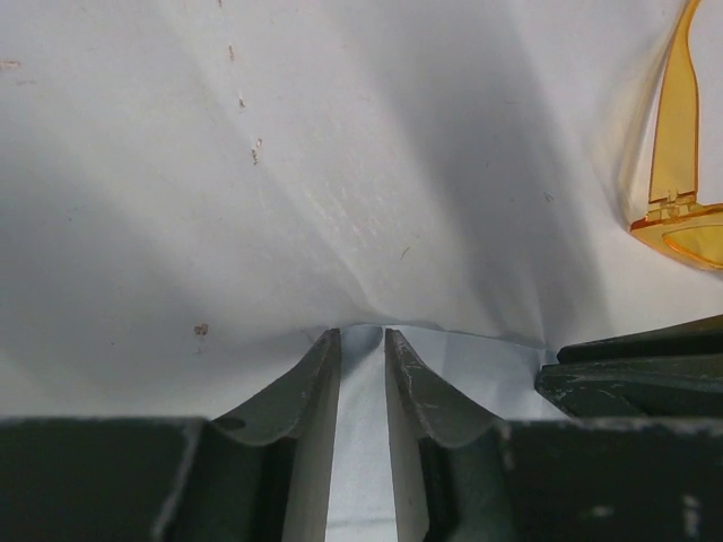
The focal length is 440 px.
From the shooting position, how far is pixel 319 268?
0.490 ft

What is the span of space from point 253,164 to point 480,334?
0.11 m

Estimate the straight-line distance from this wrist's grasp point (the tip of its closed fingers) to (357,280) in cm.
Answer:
1.6

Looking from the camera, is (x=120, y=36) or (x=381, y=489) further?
(x=381, y=489)

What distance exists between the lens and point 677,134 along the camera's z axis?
0.18m

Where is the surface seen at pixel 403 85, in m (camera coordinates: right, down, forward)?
(0.014, -0.067, 0.155)

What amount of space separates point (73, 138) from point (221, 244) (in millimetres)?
49

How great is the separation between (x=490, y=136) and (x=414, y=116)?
1.32 inches

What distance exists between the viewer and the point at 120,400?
13.0 centimetres

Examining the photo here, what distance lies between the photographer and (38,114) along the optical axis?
0.385 feet

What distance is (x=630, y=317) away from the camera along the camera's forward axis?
20.7 cm

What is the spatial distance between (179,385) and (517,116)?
157mm

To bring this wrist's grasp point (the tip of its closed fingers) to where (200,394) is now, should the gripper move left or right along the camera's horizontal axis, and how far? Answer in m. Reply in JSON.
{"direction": "left", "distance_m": 0.050}

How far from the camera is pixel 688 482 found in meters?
0.03

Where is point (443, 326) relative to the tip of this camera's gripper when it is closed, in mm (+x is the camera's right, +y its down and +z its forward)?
(32, 2, 20)

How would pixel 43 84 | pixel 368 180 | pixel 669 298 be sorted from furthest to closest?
pixel 669 298 > pixel 368 180 > pixel 43 84

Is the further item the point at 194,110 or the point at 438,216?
the point at 438,216

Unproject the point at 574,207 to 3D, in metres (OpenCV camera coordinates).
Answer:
(0.090, -0.029, 0.188)

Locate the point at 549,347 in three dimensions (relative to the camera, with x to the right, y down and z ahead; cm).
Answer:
(7.9, 3.1, 19.0)

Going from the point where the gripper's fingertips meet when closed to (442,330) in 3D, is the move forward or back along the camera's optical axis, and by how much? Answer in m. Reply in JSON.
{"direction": "forward", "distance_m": 0.020}

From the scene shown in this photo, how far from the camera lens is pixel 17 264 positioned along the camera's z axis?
0.12 m

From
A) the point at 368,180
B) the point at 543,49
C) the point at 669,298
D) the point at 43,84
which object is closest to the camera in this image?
the point at 43,84

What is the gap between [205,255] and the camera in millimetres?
136

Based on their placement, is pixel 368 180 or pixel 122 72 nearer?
pixel 122 72

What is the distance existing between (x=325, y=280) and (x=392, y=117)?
6.2cm

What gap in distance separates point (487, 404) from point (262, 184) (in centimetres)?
12.3

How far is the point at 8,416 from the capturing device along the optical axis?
0.12 m
